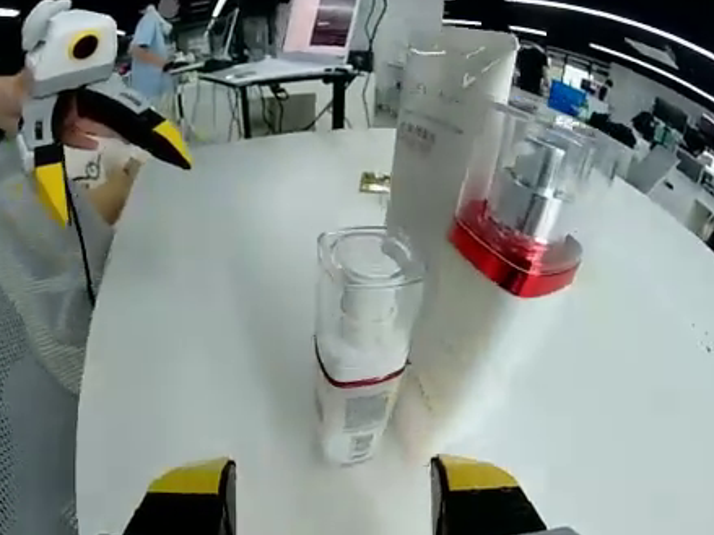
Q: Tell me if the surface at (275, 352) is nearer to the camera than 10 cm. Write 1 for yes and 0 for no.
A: 0
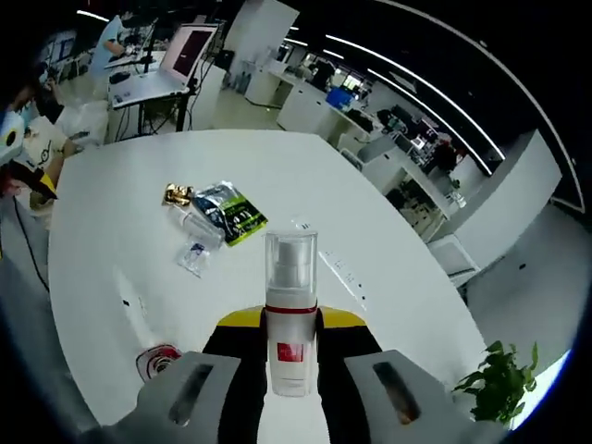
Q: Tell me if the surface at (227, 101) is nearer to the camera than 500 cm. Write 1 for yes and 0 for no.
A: 1
